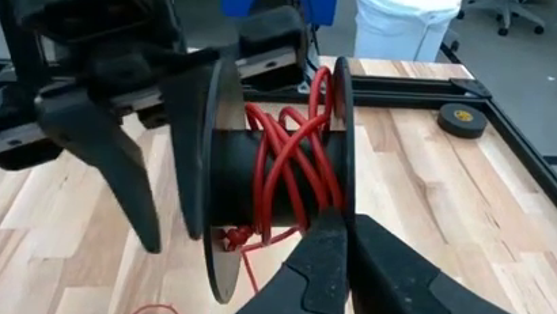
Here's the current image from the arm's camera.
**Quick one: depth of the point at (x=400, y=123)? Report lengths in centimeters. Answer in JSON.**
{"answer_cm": 69.9}

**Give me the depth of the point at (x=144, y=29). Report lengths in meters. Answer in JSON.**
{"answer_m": 0.215}

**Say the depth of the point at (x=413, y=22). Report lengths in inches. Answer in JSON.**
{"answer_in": 66.4}

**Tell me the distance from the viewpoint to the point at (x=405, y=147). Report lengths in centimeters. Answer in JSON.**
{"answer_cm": 64.6}

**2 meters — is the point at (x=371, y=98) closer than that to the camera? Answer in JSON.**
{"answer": true}

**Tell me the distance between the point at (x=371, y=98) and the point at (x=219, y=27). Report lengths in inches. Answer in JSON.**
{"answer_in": 84.4}

